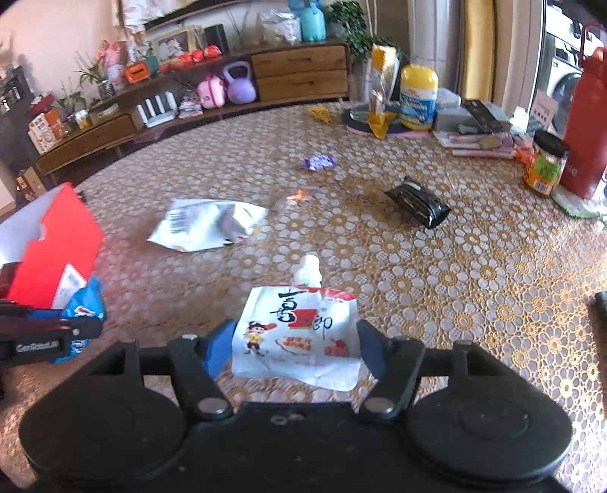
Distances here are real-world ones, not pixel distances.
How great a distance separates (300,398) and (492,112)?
552 millimetres

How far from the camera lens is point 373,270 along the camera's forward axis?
0.854 feet

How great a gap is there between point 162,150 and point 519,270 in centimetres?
62.8

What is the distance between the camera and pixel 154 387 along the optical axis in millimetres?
210

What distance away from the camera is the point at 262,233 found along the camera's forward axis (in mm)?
310

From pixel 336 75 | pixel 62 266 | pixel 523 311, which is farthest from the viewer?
pixel 336 75

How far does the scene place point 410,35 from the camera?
113.1cm

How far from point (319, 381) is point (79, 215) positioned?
1.230ft

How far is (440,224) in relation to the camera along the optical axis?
0.284 meters

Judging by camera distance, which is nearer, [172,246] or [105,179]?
[172,246]

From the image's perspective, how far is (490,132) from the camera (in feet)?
1.211

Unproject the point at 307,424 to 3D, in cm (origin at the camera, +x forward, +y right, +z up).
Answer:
(5.2, 0.2, -3.5)

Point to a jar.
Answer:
(544, 163)

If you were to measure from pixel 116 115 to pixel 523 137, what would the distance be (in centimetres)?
205.3

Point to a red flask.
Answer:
(587,125)

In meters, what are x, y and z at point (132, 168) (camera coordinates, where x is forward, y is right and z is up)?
(0.483, -0.335, 0.182)

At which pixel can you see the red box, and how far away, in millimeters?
[57,242], 249 millimeters

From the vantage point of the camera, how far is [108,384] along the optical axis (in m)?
0.056

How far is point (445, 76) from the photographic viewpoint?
1.166 m

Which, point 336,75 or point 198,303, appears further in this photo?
point 336,75
